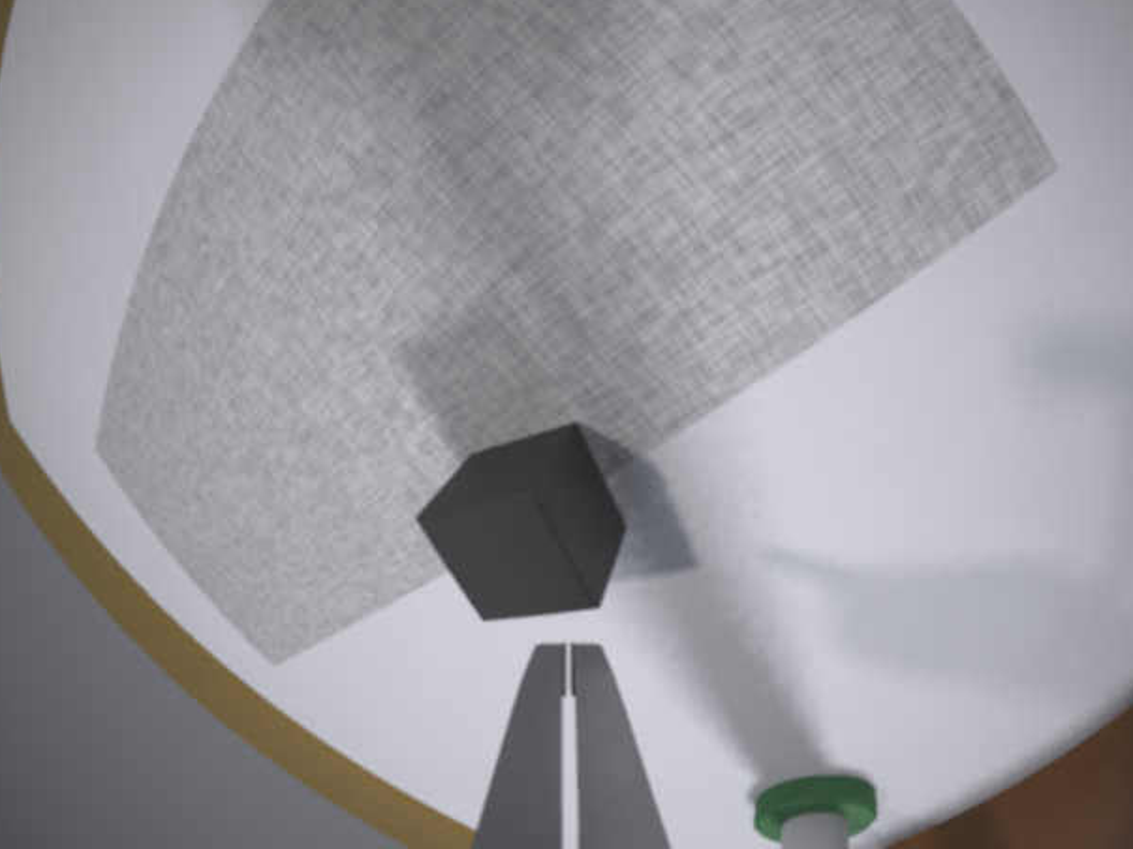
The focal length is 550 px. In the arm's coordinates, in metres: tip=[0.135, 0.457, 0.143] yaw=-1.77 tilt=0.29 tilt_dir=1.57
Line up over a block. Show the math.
Block: at (528, 526)
Going straight down, the gripper lands at: (633, 470)
Gap right in the image ≈ -0.026 m
Gap up in the image ≈ 0.006 m (measured in the arm's xy plane; from this camera angle, the point appears below the landing spot)
Image right, in the arm's axes = (cos(yaw), sin(yaw)) = (cos(-1.77), sin(-1.77)) = (-0.198, -0.980)
Image up, in the arm's axes = (-sin(yaw), cos(yaw)) = (0.980, -0.198)
Move = gap right × image right + gap up × image up = -0.026 × (-0.198, -0.980) + 0.006 × (0.980, -0.198) = (0.011, 0.024) m
Goal = tip + move = (0.135, 0.457) + (0.011, 0.024) = (0.146, 0.481) m
Distance to move = √(0.011² + 0.024²) = 0.026 m
Already lined up (within 0.02 m)? 0.026 ≥ 0.02, so no
